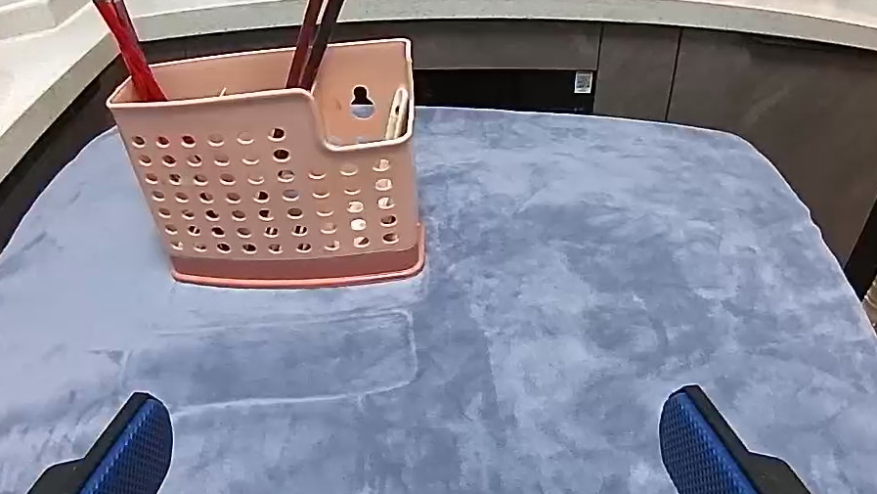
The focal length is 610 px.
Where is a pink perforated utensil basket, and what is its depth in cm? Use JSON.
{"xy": [264, 184], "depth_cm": 35.6}
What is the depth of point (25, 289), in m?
0.413
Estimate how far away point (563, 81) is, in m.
0.837
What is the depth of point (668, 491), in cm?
26.6
